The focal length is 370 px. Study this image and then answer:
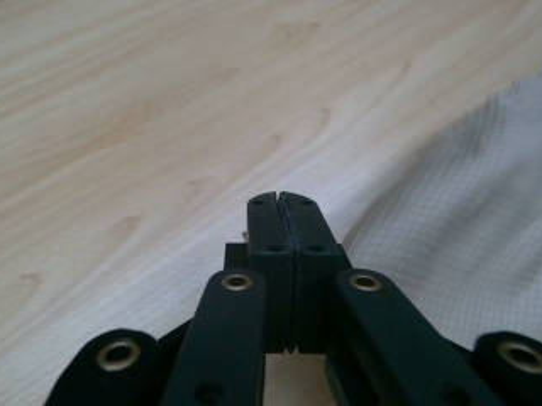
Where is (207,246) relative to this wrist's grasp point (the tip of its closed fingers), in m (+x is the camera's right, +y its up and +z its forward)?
(-0.029, -0.012, 0.050)

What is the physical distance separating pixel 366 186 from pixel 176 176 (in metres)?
0.094

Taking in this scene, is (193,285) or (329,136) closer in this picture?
(193,285)

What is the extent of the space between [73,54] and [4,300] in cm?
16.2

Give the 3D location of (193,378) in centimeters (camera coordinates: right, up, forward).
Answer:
(-1.1, -2.5, 5.1)

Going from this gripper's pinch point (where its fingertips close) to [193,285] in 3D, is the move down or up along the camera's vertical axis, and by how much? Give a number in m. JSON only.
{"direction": "down", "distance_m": 0.028}

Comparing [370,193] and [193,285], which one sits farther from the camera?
[370,193]

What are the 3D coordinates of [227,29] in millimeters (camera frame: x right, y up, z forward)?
(-29, 116, 244)

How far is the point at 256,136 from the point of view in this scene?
19.8cm

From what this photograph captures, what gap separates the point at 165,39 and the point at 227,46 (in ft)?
0.141

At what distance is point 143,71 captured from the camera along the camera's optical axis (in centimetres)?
22.3

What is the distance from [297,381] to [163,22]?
237 mm

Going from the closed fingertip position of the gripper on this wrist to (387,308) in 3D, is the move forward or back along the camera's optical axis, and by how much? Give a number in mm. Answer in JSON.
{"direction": "back", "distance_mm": 46}

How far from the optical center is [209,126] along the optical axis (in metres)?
0.201

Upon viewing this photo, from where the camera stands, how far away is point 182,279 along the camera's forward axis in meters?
0.157

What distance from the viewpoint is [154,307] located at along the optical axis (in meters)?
0.150

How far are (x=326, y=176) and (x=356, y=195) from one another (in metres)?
0.017

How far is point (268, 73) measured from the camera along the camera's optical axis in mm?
223

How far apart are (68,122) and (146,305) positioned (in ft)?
0.396

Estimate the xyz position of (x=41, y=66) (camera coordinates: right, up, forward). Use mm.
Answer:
(-148, 88, 225)

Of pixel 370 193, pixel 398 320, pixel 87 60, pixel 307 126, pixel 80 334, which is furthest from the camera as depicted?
pixel 87 60

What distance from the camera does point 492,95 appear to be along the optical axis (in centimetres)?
21.2

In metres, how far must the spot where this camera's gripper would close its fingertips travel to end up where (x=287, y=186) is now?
0.070

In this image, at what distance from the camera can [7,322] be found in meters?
0.145

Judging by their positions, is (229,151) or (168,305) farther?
(229,151)

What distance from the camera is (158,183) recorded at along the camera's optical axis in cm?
18.1

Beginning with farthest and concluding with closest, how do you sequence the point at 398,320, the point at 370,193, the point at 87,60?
the point at 87,60 > the point at 370,193 > the point at 398,320
